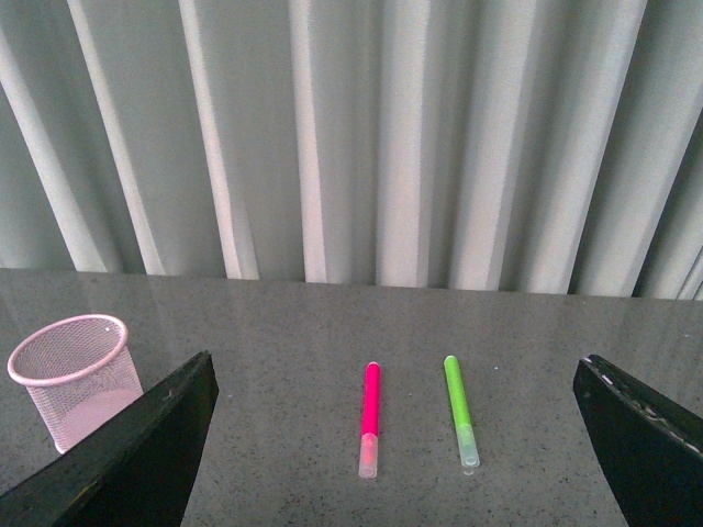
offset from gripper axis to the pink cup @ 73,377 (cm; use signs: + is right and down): -21.6, +16.2
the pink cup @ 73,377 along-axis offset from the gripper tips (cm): 16.3
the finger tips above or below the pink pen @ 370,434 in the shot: above
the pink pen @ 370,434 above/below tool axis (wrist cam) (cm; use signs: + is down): +26.7
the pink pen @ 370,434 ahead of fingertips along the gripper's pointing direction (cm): 19.9
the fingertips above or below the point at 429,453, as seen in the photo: above
